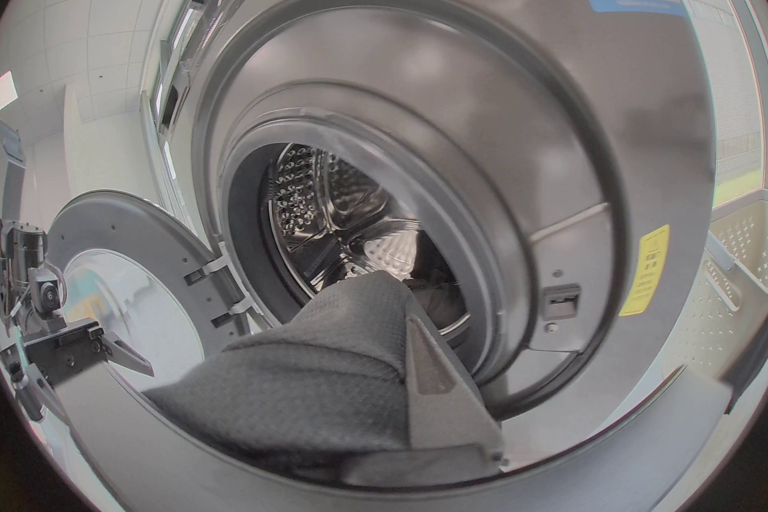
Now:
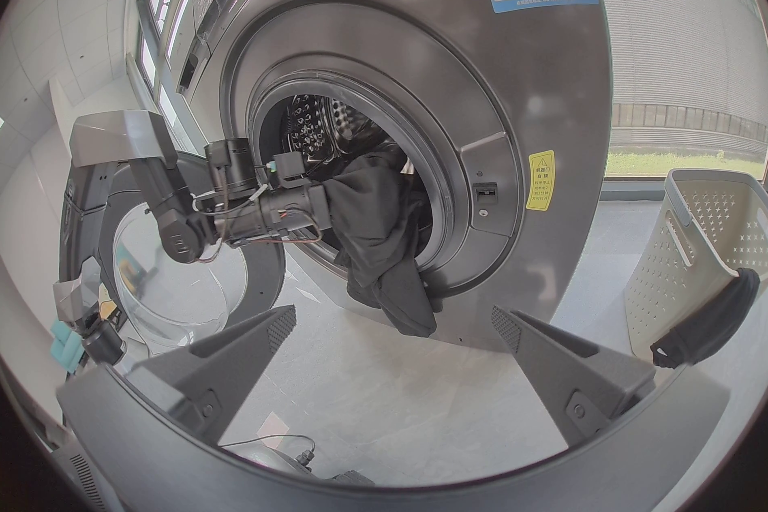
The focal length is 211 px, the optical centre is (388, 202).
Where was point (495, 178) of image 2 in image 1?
[580, 277]
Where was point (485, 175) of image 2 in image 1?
[566, 274]
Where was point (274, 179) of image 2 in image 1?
moved
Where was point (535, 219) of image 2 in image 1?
[624, 328]
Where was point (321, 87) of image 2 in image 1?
[310, 133]
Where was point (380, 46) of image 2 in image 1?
[409, 65]
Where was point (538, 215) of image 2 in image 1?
[630, 321]
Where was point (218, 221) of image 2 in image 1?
moved
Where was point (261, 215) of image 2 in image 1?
moved
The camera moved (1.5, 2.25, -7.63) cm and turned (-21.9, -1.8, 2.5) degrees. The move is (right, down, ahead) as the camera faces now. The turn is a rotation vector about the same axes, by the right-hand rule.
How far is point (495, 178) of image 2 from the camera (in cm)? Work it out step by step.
In image 1: (580, 277)
Lens distortion: too large to triangulate
Estimated depth ≈ 16.4 cm
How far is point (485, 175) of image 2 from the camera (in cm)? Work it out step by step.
In image 1: (566, 274)
Lens distortion: too large to triangulate
Estimated depth ≈ 16.8 cm
